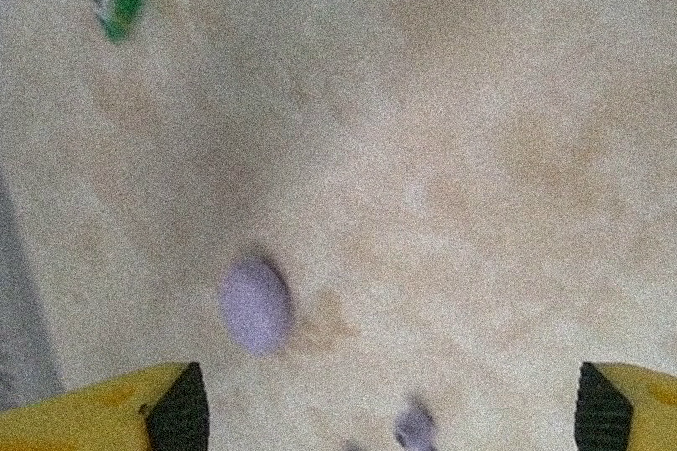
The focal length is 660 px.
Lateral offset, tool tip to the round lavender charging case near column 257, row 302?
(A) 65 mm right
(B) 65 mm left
B
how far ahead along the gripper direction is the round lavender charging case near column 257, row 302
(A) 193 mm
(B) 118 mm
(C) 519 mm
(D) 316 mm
A
